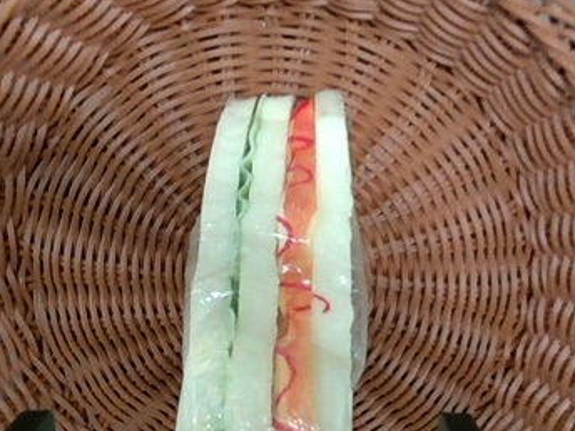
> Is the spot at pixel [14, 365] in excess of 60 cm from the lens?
No.
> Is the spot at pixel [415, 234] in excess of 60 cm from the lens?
No.
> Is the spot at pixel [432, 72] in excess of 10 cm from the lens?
Yes.
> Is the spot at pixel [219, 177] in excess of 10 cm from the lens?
Yes.
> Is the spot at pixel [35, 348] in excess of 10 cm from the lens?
Yes.
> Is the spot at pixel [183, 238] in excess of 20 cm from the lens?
Yes.
